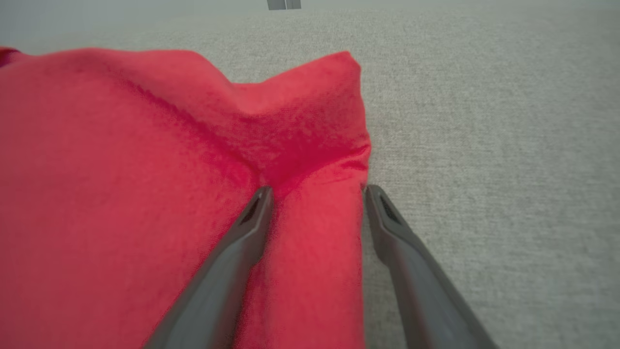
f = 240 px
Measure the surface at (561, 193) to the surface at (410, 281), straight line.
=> 9.1 centimetres
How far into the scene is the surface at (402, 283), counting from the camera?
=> 6.9 centimetres
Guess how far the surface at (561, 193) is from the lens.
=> 10.0 centimetres
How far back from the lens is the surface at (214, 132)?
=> 9.6 centimetres
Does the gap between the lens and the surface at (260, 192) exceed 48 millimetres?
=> yep
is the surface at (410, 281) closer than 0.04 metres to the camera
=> nope
